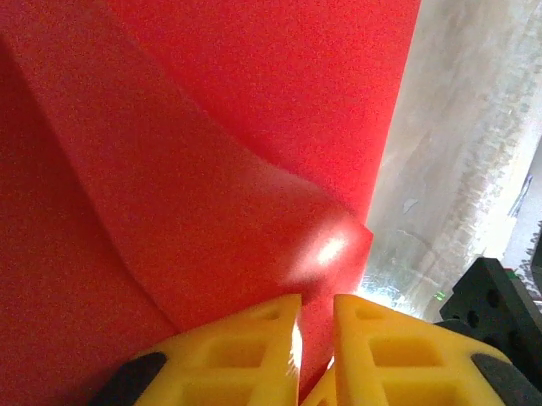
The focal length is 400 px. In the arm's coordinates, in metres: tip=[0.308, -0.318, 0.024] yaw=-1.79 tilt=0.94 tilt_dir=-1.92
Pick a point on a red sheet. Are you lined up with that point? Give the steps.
Red sheet: at (216, 231)
Where the gripper would land if lowered vertically: (286, 294)
Error right in the image ≈ -0.018 m
Error up in the image ≈ 0.033 m
Image right, in the arm's axes = (cos(yaw), sin(yaw)) = (cos(-1.79), sin(-1.79)) = (-0.217, -0.976)
Image up, in the arm's axes = (-sin(yaw), cos(yaw)) = (0.976, -0.217)
Move = error right × image right + error up × image up = -0.018 × (-0.217, -0.976) + 0.033 × (0.976, -0.217) = (0.036, 0.010) m
Goal = tip + move = (0.308, -0.318) + (0.036, 0.010) = (0.344, -0.308) m
Distance to move = √(0.036² + 0.010²) = 0.037 m
Lined up (within 0.02 m)? 0.037 ≥ 0.02, so no
